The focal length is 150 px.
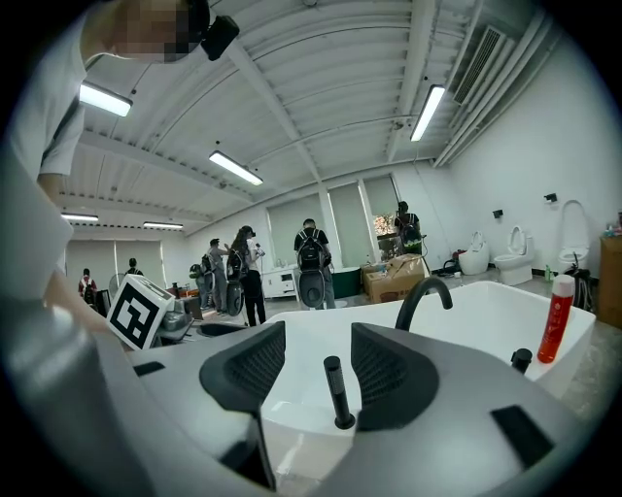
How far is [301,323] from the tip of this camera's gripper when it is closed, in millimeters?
1007

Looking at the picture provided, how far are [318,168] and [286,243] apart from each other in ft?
7.953

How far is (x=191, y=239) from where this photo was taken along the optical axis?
5447 mm

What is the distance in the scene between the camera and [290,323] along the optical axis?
1.008 meters

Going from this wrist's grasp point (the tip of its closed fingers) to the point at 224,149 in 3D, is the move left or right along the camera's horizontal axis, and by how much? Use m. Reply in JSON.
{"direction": "left", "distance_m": 1.674}

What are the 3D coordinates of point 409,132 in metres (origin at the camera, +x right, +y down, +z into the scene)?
(2.291, -2.687, 2.480)

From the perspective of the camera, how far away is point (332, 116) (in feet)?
6.958

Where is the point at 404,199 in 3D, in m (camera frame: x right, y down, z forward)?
(2.649, -1.386, 3.606)

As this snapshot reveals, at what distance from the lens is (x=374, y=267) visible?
2.853 m

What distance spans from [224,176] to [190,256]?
4394mm

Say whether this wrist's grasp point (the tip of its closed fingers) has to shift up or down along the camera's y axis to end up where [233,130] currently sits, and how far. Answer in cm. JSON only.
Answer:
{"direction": "up", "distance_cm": 210.9}

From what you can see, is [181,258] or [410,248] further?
[181,258]

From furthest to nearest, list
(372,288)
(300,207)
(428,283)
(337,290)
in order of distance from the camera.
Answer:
(300,207), (337,290), (372,288), (428,283)

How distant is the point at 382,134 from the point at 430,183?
2.080 m

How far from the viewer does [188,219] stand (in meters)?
4.234

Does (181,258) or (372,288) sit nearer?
(372,288)

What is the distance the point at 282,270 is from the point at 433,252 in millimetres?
4200

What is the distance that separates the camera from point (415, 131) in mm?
2036

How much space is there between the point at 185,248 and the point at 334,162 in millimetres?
6597

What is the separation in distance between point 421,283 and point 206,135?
129.76 inches

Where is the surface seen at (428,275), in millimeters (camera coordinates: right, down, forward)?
(1789, 401, 1872)

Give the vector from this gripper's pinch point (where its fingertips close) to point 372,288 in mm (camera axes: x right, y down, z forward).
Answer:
(951, 552, 1982)

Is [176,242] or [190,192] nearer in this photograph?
[190,192]

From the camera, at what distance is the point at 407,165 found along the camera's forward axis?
3554 millimetres

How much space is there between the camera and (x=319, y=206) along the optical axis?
4.334m

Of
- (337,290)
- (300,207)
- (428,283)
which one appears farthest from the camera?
(300,207)

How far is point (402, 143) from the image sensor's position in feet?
9.448
